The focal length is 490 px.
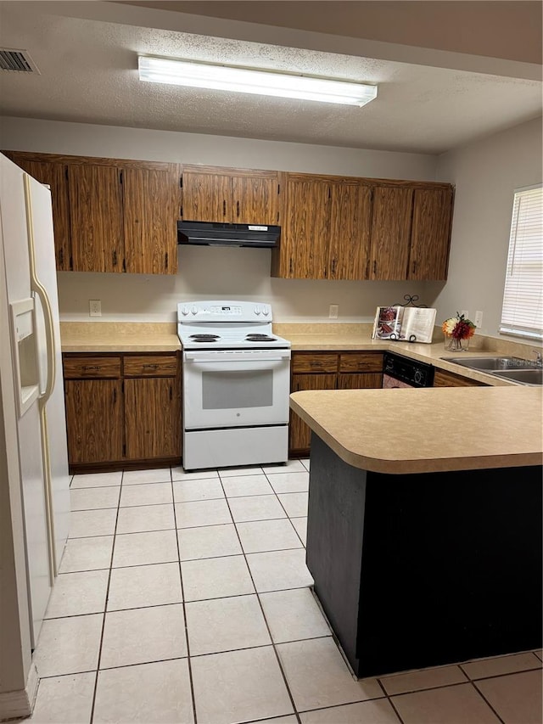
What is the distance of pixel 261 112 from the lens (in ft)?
10.3

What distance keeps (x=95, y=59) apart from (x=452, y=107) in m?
2.04

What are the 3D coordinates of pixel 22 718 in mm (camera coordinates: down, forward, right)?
(1146, 1587, -801)

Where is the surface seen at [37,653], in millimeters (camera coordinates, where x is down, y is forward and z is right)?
(1096, 1858, -880)

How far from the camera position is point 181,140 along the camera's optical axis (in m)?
3.72

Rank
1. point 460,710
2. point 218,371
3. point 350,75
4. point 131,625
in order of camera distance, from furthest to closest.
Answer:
point 218,371 > point 350,75 > point 131,625 > point 460,710

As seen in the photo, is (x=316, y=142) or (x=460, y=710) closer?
(x=460, y=710)

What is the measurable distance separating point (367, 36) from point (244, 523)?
93.7 inches

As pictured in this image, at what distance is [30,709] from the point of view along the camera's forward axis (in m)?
1.60

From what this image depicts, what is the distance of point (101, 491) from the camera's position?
3.21 metres

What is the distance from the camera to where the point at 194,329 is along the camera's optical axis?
12.7 ft

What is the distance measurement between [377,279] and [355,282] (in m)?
0.28

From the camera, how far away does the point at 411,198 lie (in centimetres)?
396

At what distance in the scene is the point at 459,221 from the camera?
156 inches

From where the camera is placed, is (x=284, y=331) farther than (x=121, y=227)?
Yes

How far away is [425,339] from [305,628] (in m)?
2.48

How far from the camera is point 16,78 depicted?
2.67 metres

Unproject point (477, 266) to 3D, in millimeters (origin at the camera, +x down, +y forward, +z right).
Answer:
(-723, 3754, 1565)

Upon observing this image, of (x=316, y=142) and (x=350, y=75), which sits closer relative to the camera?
(x=350, y=75)

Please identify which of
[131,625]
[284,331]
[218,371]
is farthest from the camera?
[284,331]

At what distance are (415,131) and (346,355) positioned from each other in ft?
5.49

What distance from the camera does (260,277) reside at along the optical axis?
4.09 m

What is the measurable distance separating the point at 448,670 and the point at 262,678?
681 mm
